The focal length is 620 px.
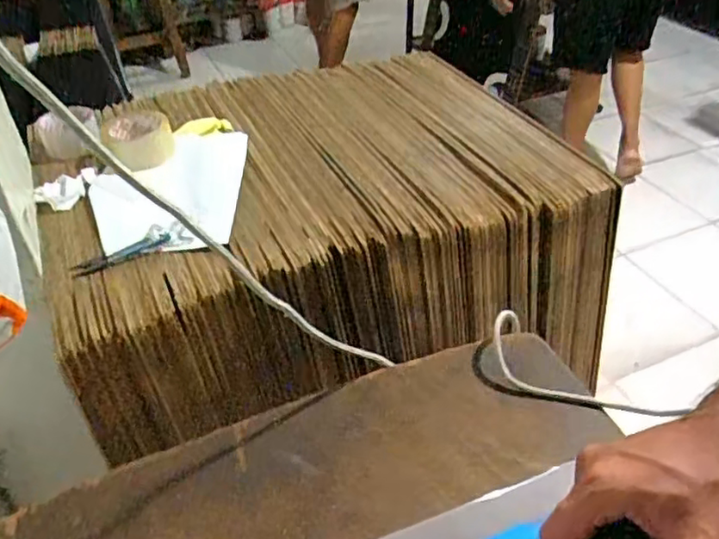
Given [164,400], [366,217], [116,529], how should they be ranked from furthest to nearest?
1. [366,217]
2. [164,400]
3. [116,529]

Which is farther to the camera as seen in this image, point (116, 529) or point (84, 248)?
point (84, 248)

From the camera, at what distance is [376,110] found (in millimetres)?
1066

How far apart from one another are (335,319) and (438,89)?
537 millimetres

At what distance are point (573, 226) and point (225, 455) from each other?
1.925 ft

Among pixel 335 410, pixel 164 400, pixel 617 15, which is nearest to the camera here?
pixel 335 410

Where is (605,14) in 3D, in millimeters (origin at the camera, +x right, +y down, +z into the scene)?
(1033, -1071, 2593)

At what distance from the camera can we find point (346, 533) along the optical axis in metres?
0.537

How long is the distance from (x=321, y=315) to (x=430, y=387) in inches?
9.31

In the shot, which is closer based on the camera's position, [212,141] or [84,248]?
[84,248]

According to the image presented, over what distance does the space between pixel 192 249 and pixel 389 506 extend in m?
0.415

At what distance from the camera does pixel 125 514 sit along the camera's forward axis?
1.840 ft

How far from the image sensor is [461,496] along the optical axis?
0.553 meters

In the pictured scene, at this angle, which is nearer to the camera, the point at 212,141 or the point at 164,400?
the point at 164,400

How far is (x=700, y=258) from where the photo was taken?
2037 millimetres

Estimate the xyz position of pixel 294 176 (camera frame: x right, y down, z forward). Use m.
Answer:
(-0.097, -0.140, 0.930)

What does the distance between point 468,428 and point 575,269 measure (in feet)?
1.531

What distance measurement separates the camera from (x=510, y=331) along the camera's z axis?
69.7 centimetres

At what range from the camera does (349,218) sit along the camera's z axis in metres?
0.828

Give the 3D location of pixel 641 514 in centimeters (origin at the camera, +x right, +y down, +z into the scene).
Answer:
(15.3, 13.3, 33.6)

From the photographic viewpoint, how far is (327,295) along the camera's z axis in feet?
2.680

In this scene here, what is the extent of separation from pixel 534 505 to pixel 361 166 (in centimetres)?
56.0

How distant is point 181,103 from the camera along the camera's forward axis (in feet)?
3.751
